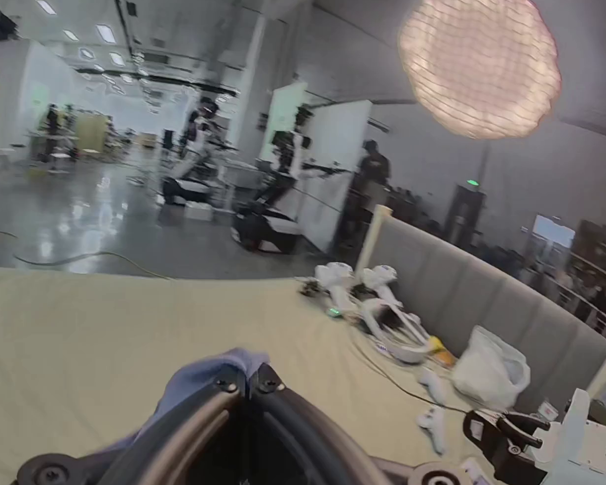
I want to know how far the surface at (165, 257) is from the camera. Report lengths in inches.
I'd estimate 83 in.

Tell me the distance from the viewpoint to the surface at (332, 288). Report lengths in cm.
That's 106 cm.

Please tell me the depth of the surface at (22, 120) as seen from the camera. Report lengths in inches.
132 in from the camera.

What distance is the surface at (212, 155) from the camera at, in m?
3.77 m from the camera.

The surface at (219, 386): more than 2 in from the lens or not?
yes

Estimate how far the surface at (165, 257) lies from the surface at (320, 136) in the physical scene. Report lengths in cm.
Around 247 cm.

